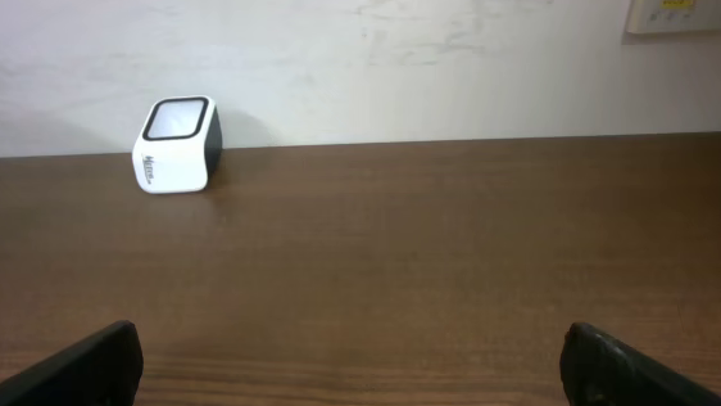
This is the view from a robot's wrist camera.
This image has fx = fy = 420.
What is the depth separation between the spot at pixel 651,370 and the spot at pixel 200,213, the farther of the two? A rough figure will do. Reply in plain English.
Answer:
The spot at pixel 200,213 sits deeper in the scene than the spot at pixel 651,370, by 16 in.
In this image, is the spot at pixel 663,0 over 10 in away from the camera? Yes or no?
Answer:
Yes.
What is the true 3D distance from the spot at pixel 507,325 to the spot at pixel 576,43? A rough figure will do. Reply in plain English.
Answer:
The direct distance between the spot at pixel 507,325 and the spot at pixel 576,43 works out to 17 in.
Give me the direct distance from the spot at pixel 651,370 to the spot at pixel 200,213. A rough figure will do. Reply in plain English.
Answer:
The straight-line distance between the spot at pixel 651,370 and the spot at pixel 200,213 is 18 in.
What's the distance between the spot at pixel 332,90 and the spot at pixel 544,10? A rough figure will do. Reply in plain English.
Answer:
distance from the spot at pixel 332,90 to the spot at pixel 544,10 is roughly 12 in
